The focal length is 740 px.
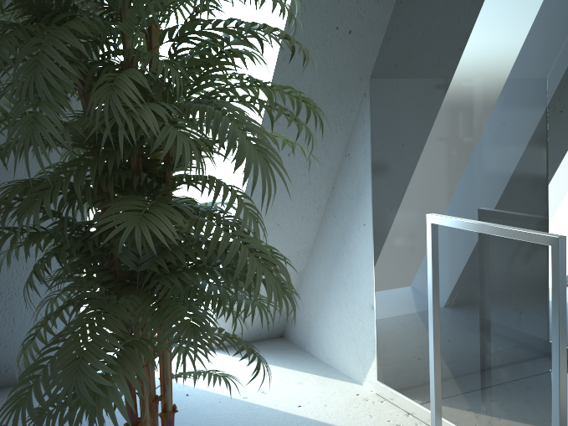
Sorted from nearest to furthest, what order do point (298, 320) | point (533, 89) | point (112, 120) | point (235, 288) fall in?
point (112, 120) < point (235, 288) < point (533, 89) < point (298, 320)

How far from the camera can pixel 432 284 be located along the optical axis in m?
2.57

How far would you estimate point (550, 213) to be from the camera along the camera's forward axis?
2.19 m

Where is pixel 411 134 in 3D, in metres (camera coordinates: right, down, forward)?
(0.49, -0.30, 2.82)

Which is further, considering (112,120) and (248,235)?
(248,235)

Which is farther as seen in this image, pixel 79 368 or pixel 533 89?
pixel 533 89

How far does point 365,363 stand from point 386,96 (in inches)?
47.3

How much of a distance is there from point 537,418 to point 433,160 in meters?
0.96

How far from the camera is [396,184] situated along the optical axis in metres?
2.96

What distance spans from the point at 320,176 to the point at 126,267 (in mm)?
1667

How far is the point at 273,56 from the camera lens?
2874 mm

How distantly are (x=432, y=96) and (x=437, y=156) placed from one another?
0.72 ft

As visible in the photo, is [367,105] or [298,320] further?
[298,320]

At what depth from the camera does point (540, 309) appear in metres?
2.26

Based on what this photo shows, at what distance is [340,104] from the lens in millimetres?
3129

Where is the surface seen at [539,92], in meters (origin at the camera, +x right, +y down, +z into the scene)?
(0.77, -0.36, 2.18)

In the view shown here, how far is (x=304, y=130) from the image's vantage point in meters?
3.16

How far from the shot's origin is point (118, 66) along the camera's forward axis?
5.66 feet

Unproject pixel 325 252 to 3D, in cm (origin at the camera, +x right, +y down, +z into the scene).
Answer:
(20, 19, 359)

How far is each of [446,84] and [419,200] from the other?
0.47 m

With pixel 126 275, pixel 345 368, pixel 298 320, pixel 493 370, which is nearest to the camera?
pixel 126 275

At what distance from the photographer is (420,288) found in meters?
2.87

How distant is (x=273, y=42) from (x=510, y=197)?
1.11 m
